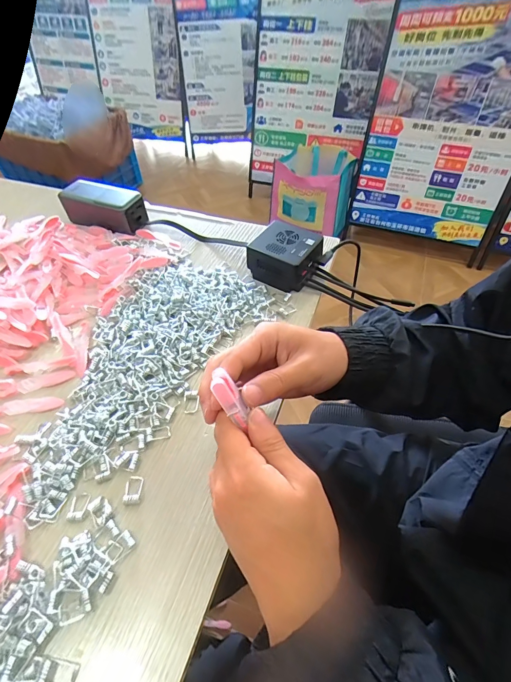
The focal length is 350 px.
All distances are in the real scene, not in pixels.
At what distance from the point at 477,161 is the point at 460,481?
1.48 metres

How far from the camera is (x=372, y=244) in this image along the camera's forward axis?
1.68 meters

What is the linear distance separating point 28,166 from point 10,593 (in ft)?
6.99

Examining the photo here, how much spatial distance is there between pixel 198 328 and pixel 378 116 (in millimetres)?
1452

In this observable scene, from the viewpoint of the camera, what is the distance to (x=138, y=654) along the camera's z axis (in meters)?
0.24

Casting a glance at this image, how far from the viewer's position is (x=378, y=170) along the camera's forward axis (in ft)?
4.92

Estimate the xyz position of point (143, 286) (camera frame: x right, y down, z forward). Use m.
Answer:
(-0.147, -0.072, 0.456)

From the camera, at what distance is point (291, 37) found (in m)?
1.44

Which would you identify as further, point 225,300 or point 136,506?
point 225,300

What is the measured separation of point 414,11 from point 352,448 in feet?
5.41

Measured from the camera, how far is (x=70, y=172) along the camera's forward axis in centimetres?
175.1

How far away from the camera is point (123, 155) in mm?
1851

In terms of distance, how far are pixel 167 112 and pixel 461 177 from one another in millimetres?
1675

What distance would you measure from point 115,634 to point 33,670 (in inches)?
2.07

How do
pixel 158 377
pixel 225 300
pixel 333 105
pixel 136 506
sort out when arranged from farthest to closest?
1. pixel 333 105
2. pixel 225 300
3. pixel 158 377
4. pixel 136 506

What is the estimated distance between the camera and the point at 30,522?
29.0 centimetres

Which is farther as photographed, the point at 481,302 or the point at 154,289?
the point at 154,289

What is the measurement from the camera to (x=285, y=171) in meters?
1.50

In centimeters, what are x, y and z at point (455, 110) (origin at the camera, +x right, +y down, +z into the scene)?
(79.8, -92.0, 139.3)

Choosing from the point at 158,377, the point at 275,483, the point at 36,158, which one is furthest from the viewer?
the point at 36,158

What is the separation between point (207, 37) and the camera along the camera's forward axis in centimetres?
177.4

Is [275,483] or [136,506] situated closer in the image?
[275,483]

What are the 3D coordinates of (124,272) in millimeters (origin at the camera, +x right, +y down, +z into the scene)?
(-173, -89, 459)
